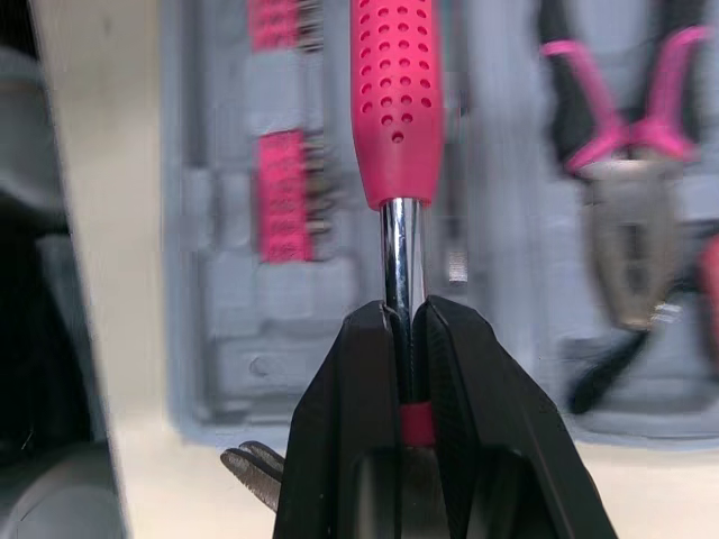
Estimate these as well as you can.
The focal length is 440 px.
Looking at this photo, what's the depth of pixel (135, 349), in millimeters? No need to be exact. Answer in JSON.
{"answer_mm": 187}
How far away from the viewer does the hammer @ (393, 90) sit, in millimeters? No need to be exact. Answer in JSON.
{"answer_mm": 101}
What distance separates pixel (583, 426) from the camera, in millimeters? No need to be exact. Answer in JSON.
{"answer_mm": 151}
Give me the depth of pixel (387, 211). Measure in millimeters. No need to be exact. Answer in JSON.
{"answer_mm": 101}
